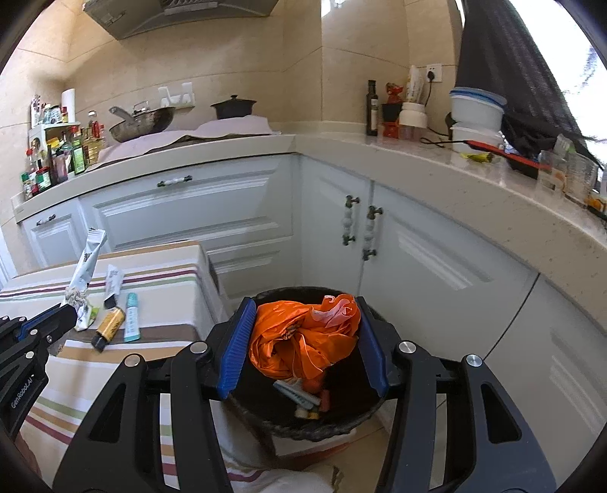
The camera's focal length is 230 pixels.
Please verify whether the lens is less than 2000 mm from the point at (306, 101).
Yes
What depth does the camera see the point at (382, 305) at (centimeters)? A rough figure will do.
47
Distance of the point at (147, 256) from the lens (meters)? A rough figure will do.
0.39
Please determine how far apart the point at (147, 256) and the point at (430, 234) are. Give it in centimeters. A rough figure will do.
51
